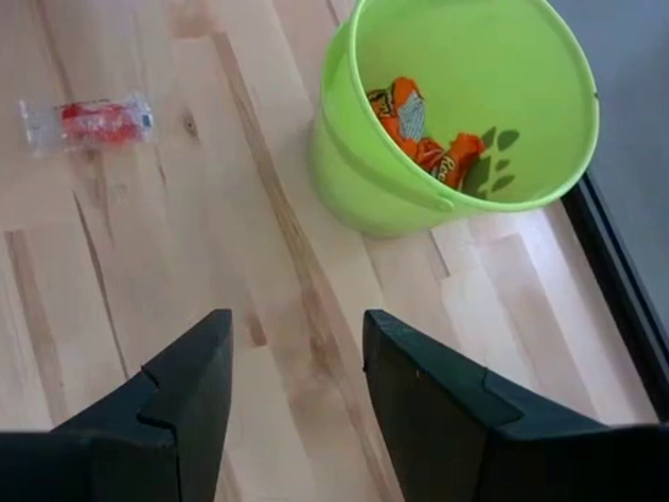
How far should the end effector advance along its axis to be level with the green cup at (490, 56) (millimeters)?
Answer:
About 225 millimeters
In order to align with the green cup, should the arm translate left or right?
Answer:
Right
In the wrist cam, what up/down offset separates the end effector's pointing axis from the green cup (millimeters)?
Answer:
Up: 71 millimeters
